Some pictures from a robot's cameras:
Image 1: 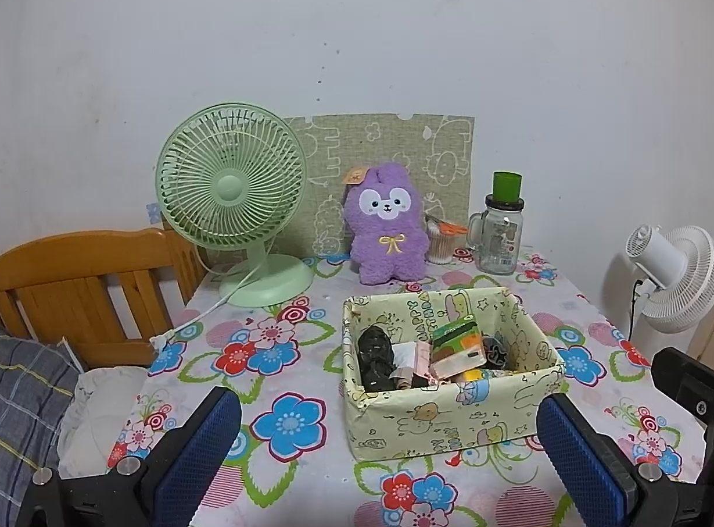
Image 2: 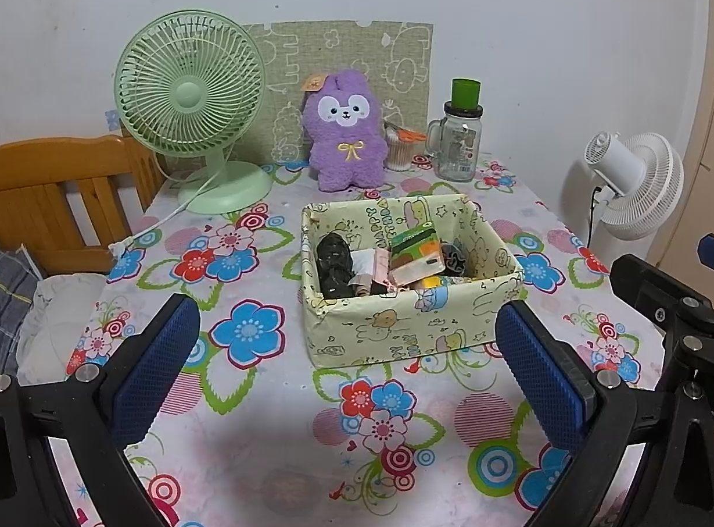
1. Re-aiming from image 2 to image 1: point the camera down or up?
up
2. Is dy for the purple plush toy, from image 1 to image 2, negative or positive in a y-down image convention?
negative
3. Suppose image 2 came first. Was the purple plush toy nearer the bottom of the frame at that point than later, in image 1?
no
